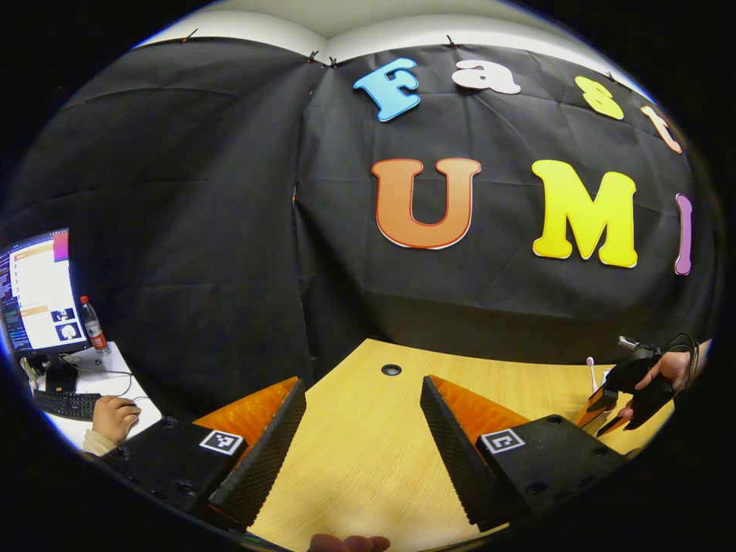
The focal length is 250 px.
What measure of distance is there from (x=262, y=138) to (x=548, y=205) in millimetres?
821

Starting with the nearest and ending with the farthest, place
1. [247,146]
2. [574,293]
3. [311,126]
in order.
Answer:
[574,293], [247,146], [311,126]

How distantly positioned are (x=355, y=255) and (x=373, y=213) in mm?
147

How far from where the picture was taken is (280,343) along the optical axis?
732 millimetres

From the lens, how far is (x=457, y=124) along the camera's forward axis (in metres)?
0.53

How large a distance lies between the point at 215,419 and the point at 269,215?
2.219 feet

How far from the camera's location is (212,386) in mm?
570

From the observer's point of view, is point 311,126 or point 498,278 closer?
point 498,278

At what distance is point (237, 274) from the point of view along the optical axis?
24.09 inches

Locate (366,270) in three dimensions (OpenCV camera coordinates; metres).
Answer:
(-0.006, -0.019, 0.712)

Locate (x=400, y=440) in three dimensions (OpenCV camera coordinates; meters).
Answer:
(0.056, 0.323, 0.332)

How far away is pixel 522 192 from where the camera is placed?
0.50 m

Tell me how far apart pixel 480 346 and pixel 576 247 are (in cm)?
41.3

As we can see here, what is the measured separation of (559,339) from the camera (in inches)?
20.14

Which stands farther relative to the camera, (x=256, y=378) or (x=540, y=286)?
(x=256, y=378)

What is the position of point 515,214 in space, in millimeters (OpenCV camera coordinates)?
(371, -179, 520)

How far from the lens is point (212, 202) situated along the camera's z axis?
0.53 metres

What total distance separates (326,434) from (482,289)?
0.53 m

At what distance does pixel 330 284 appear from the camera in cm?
77.6

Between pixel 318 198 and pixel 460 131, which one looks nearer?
pixel 460 131

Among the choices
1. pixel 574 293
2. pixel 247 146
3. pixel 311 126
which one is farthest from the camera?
pixel 311 126

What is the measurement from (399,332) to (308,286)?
1.082 ft

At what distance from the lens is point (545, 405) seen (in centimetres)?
36.3
